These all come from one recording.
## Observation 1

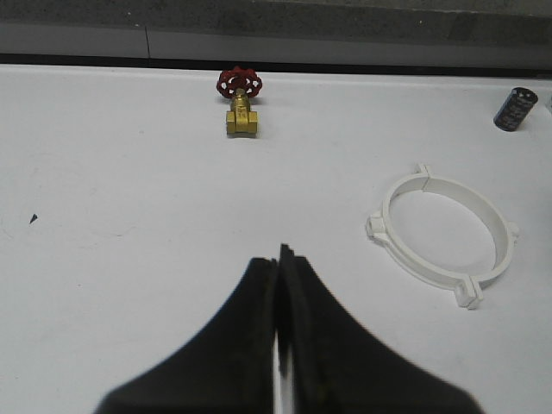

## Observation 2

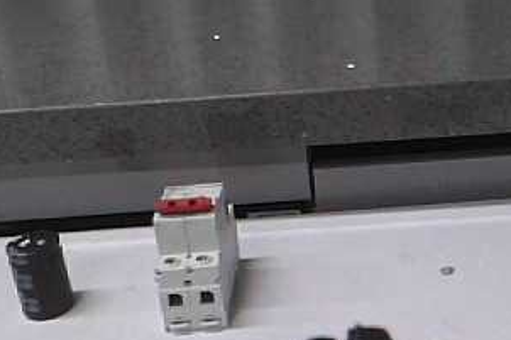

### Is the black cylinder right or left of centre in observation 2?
Left.

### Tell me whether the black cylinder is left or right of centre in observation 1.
Right.

